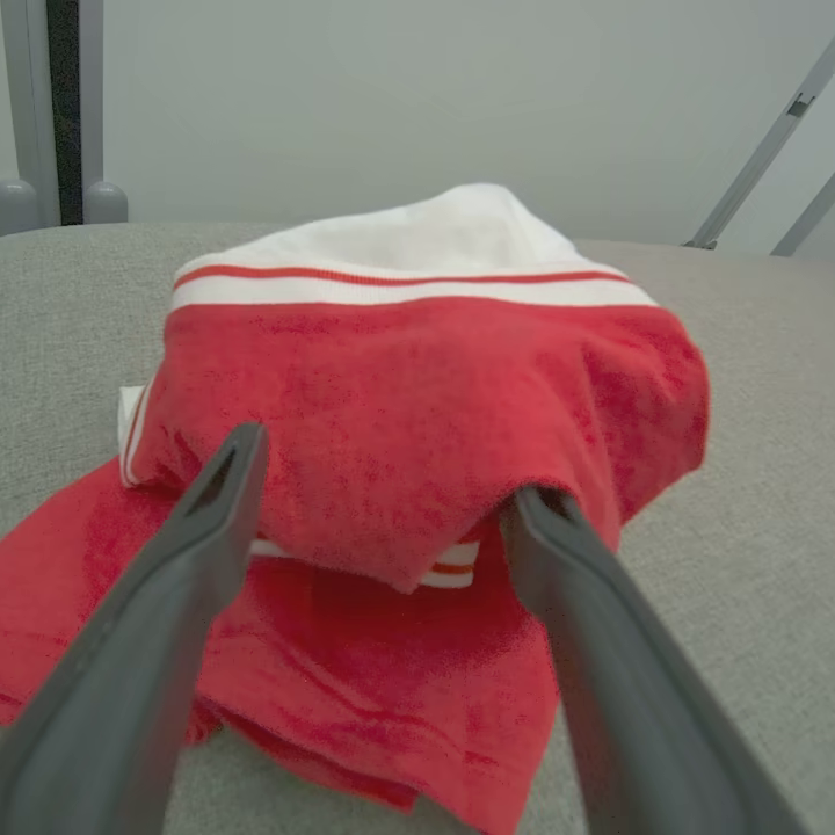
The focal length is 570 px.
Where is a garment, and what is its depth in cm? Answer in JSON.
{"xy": [457, 367], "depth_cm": 11.7}
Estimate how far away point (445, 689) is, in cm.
13.9
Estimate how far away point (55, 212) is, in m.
0.56
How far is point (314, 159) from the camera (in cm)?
64.0
